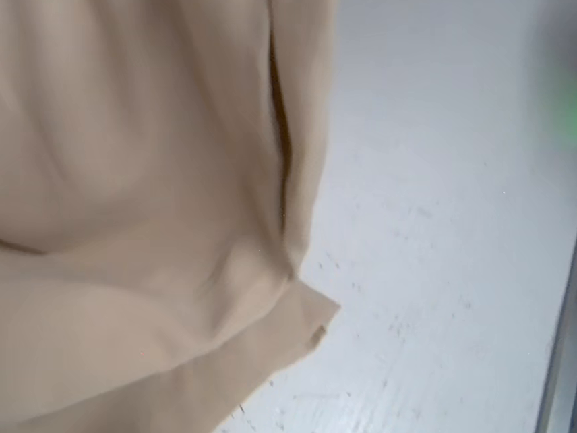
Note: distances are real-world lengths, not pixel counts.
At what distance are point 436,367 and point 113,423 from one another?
0.147 metres

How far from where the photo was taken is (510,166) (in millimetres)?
309

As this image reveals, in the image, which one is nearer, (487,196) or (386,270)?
(386,270)

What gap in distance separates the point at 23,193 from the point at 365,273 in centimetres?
16.4

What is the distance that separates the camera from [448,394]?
8.97 inches

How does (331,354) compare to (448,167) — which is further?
(448,167)

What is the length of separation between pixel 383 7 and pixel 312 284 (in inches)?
8.05

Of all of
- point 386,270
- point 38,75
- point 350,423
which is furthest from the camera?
point 386,270

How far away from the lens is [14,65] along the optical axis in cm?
14.1

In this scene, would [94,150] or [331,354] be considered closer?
[94,150]

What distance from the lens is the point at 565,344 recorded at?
10.31 inches

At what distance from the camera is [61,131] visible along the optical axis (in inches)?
6.04

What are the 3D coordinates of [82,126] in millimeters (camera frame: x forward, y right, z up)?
(155, -75, 32)

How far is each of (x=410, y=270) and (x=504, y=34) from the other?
7.66 inches

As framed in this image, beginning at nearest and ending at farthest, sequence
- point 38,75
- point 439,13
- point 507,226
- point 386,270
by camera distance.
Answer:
point 38,75, point 386,270, point 507,226, point 439,13

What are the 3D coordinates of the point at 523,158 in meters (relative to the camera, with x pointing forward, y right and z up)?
(0.315, 0.125, 0.030)

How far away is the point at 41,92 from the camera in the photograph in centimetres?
14.6

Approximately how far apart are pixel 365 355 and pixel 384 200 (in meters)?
0.082

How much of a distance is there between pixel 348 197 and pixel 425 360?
82 millimetres

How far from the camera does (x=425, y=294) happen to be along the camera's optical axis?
24.9cm

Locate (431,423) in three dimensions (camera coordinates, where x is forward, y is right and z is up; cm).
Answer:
(21.9, 5.7, -8.4)

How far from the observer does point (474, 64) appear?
1.126 feet

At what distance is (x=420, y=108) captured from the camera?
31.0 centimetres
